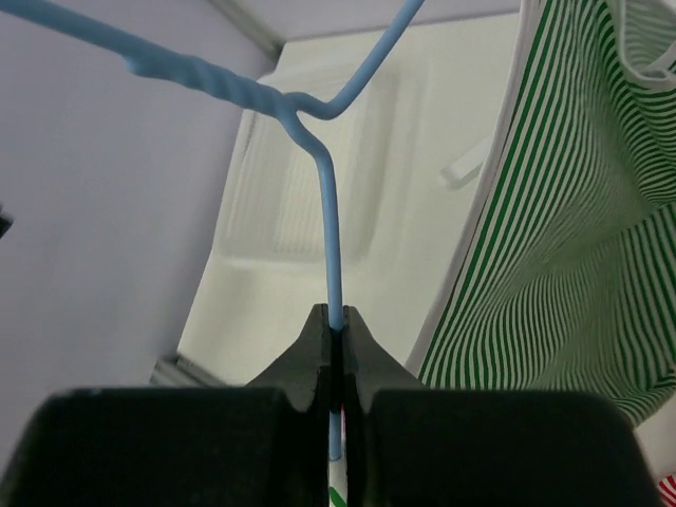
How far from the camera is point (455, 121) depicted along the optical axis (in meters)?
0.624

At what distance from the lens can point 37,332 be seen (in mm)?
681

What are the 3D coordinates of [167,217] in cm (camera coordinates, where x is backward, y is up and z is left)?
(-82.0, 8.2, 34.8)

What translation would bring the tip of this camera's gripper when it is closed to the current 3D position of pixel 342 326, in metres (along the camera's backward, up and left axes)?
(0.033, 0.000, -0.002)

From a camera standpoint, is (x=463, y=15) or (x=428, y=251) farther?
(x=463, y=15)

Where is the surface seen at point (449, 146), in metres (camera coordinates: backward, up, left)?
(-0.621, 0.168, -0.161)

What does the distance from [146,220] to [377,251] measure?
0.457m

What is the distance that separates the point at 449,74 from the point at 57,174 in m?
0.645

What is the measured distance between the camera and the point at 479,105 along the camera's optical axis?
609mm

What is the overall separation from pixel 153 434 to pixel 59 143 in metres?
0.779

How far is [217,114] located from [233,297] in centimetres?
38.3

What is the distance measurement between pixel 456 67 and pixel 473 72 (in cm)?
3.3

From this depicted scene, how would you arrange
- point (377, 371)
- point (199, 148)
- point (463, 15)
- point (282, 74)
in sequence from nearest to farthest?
point (377, 371), point (463, 15), point (282, 74), point (199, 148)

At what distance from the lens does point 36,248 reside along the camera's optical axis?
0.655 m

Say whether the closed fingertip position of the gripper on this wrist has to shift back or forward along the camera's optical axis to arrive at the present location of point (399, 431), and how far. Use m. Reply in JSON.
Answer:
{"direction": "back", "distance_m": 0.117}

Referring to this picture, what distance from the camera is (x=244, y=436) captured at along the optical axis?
0.031 metres

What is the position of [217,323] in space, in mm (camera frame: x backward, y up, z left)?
(-807, -128, 245)

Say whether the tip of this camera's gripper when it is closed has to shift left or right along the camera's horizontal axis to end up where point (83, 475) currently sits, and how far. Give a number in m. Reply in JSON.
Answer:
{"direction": "left", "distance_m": 0.017}

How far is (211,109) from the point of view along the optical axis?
0.845 meters

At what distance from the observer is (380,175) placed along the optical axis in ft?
2.221

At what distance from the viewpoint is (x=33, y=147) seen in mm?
623

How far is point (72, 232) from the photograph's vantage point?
2.269 ft

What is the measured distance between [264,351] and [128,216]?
35.5cm

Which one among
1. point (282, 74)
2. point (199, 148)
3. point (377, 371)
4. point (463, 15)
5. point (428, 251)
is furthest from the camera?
point (199, 148)

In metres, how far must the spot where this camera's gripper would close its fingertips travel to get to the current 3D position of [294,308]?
0.569

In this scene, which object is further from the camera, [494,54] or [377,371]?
[494,54]

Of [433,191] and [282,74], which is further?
[282,74]
